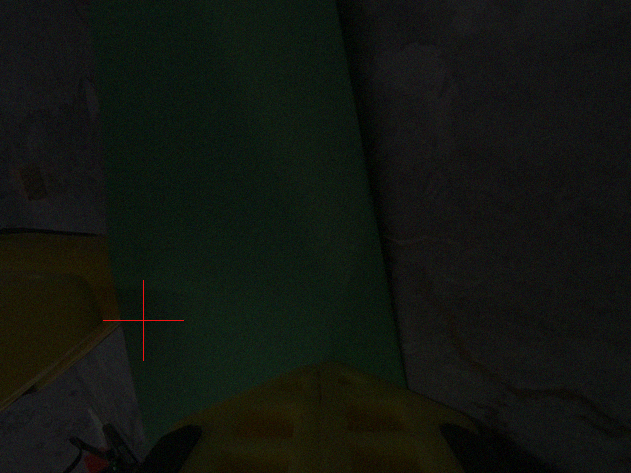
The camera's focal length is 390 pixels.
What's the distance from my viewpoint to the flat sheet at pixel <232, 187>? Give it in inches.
around 3.5 inches
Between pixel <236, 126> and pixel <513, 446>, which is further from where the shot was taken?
pixel <236, 126>
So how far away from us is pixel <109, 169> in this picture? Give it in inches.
around 4.8 inches
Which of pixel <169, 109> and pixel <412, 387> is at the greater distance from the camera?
pixel <169, 109>
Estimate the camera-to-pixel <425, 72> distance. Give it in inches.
around 2.2 inches
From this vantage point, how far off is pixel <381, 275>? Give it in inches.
around 2.7 inches
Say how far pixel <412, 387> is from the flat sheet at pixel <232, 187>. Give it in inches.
around 2.3 inches
